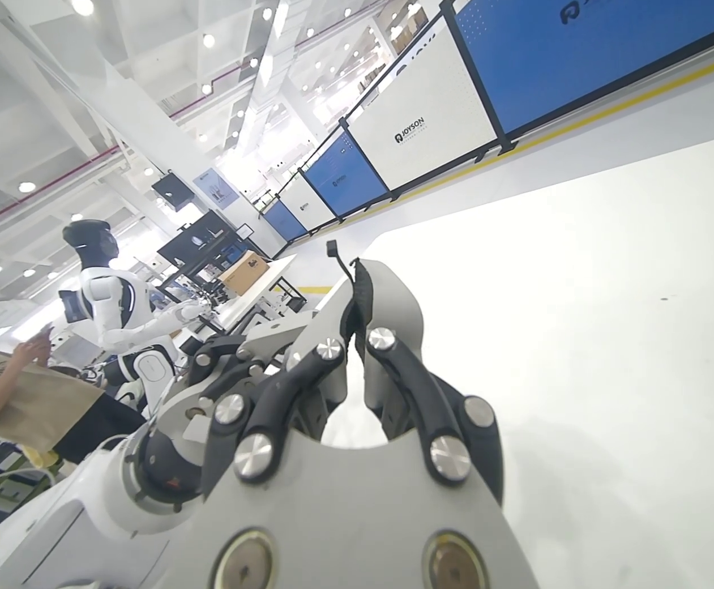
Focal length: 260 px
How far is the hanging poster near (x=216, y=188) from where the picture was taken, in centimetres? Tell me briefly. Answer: The hanging poster near (x=216, y=188) lies at roughly 344.0 centimetres from the camera.
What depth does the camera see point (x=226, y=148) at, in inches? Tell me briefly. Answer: Looking through the camera, point (x=226, y=148) is about 186.7 inches away.
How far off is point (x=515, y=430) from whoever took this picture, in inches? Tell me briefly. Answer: Measured from the camera, point (x=515, y=430) is 7.8 inches away.
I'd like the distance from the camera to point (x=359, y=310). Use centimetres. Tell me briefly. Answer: Point (x=359, y=310) has a depth from the camera of 11.6 centimetres.
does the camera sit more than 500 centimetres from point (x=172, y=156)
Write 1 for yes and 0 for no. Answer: 0
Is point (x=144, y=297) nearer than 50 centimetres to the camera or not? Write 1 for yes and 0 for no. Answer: 0
